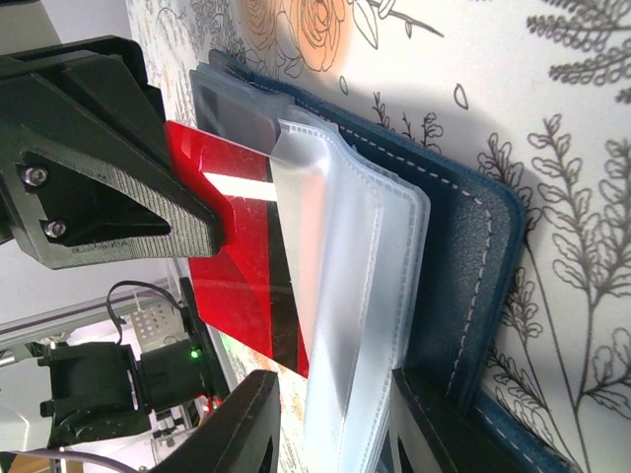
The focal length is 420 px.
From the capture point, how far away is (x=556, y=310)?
6.0cm

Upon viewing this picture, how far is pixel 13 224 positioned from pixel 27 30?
0.069 meters

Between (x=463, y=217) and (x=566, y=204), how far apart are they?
0.017 m

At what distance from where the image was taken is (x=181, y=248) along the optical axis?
13.7cm

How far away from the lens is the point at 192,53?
22.4 centimetres

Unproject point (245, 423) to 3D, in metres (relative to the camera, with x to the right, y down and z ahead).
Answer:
(-0.011, 0.030, 0.068)

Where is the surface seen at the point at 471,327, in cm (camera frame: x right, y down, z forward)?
(2.8, 1.6, 7.3)

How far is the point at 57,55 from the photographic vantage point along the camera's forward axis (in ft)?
0.494

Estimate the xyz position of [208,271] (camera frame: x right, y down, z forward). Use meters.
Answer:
(-0.037, 0.012, 0.147)

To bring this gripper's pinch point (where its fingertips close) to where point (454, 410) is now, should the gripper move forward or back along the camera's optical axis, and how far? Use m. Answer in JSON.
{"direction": "back", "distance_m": 0.026}

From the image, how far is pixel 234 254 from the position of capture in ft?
0.446

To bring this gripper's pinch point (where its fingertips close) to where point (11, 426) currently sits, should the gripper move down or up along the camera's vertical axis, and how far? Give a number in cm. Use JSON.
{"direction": "down", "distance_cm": 11.8}

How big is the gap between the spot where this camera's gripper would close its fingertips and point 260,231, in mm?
52

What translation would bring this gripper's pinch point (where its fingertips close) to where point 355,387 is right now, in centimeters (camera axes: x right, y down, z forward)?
(0.4, 0.2, 0.6)

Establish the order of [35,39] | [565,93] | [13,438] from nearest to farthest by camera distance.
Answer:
[565,93] < [35,39] < [13,438]

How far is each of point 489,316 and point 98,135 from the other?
0.120 m

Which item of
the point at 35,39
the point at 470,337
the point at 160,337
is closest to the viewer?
the point at 470,337

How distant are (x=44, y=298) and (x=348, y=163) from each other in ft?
2.527

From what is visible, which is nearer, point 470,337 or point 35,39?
point 470,337

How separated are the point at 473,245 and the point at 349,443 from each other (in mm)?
71

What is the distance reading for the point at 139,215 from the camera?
0.499 ft

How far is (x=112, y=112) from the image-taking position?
0.139m

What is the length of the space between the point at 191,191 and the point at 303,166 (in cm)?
4.2

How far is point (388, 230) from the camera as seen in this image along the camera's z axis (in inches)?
3.07

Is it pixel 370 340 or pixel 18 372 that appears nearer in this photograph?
pixel 370 340

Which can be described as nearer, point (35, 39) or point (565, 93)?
point (565, 93)

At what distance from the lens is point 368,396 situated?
99 millimetres
